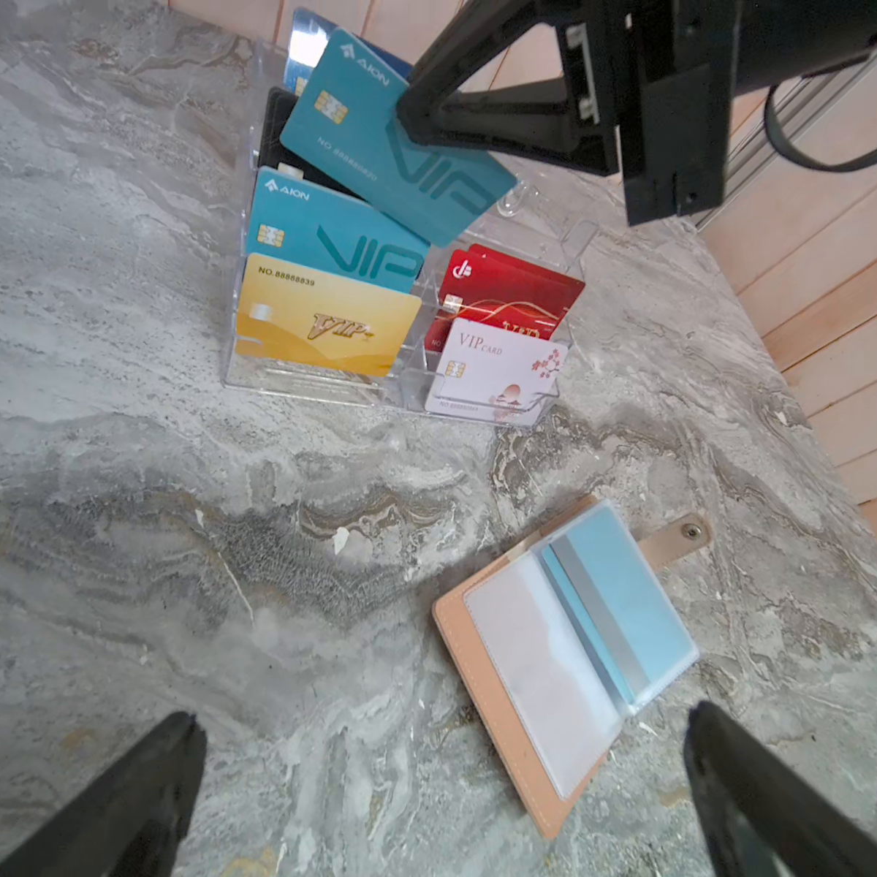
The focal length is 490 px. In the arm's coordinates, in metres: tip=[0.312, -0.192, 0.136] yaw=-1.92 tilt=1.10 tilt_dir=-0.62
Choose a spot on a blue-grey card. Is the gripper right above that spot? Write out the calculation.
Blue-grey card: at (618, 606)
Spot straight below the gripper: (282, 767)
Offset right in the image: about 0.167 m
Offset up in the image: about 0.070 m
Image right, in the arm's axes = (cos(yaw), sin(yaw)) = (cos(-1.92), sin(-1.92)) = (-0.342, -0.940)
Image up, in the arm's axes = (-sin(yaw), cos(yaw)) = (0.940, -0.342)
Move = offset right * image right + offset up * image up = 0.167 * (-0.342, -0.940) + 0.070 * (0.940, -0.342) = (0.009, -0.181) m
Target = tip + move = (0.312, -0.192) + (0.009, -0.181) = (0.321, -0.373) m
Distance to move = sqrt(0.009^2 + (-0.181)^2) = 0.181 m
Lined up (within 0.02 m)? 0.181 >= 0.02, so no
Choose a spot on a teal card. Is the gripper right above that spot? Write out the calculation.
Teal card: at (398, 137)
Spot straight below the gripper: (282, 767)
Offset right in the image: about -0.014 m (measured parallel to the ground, though from here the point appears right of the landing spot)
Offset up in the image: about 0.196 m
Image right, in the arm's axes = (cos(yaw), sin(yaw)) = (cos(-1.92), sin(-1.92)) = (-0.342, -0.940)
Image up, in the arm's axes = (-sin(yaw), cos(yaw)) = (0.940, -0.342)
Move = offset right * image right + offset up * image up = -0.014 * (-0.342, -0.940) + 0.196 * (0.940, -0.342) = (0.189, -0.054) m
Target = tip + move = (0.312, -0.192) + (0.189, -0.054) = (0.501, -0.246) m
Distance to move = sqrt(0.189^2 + (-0.054)^2) = 0.197 m
Lined up (within 0.02 m)? 0.197 >= 0.02, so no
